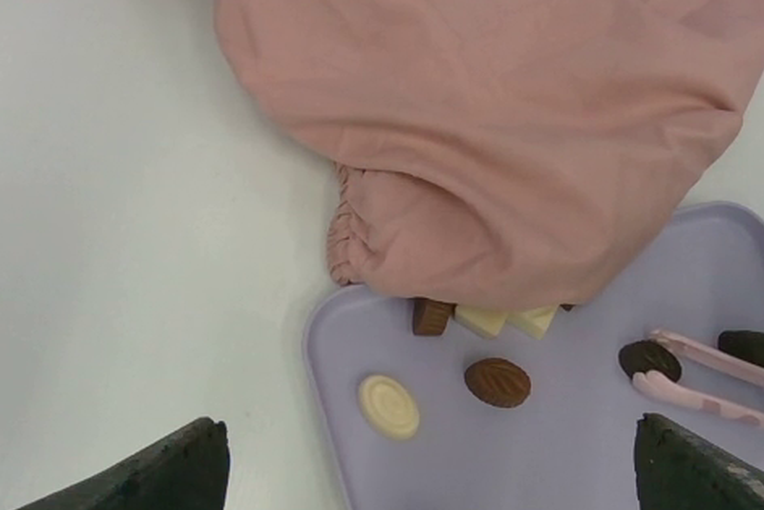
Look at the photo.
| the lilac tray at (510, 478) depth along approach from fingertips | 10 cm |
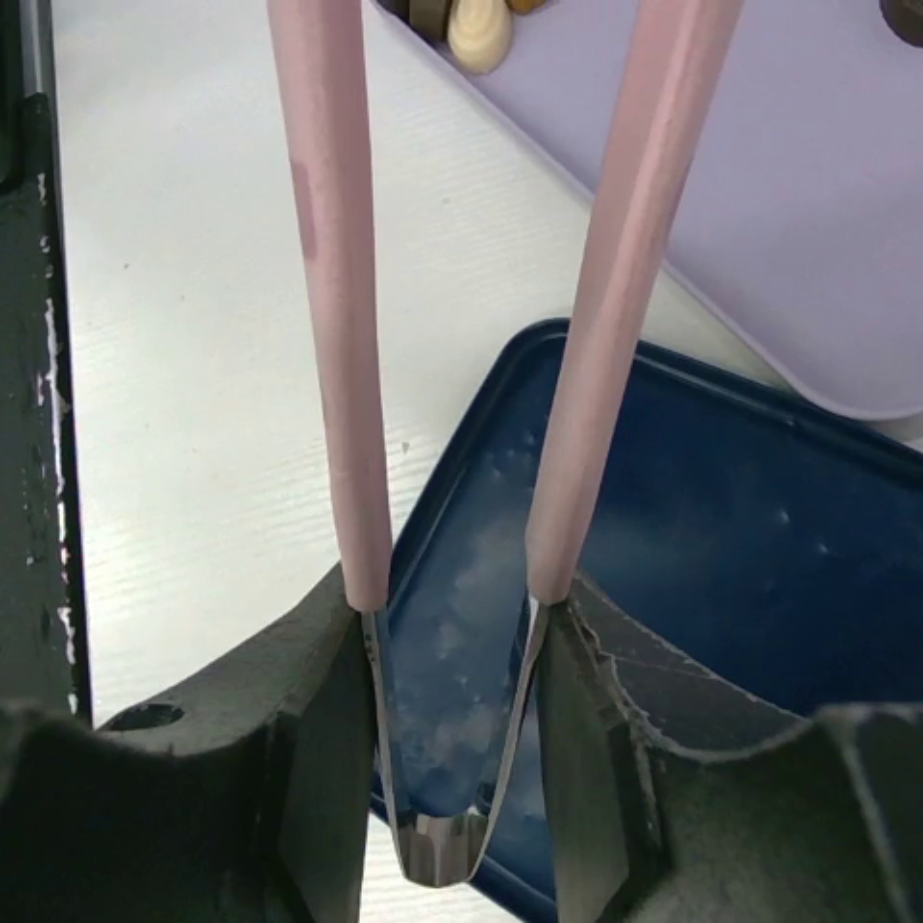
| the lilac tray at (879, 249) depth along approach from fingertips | 15 cm |
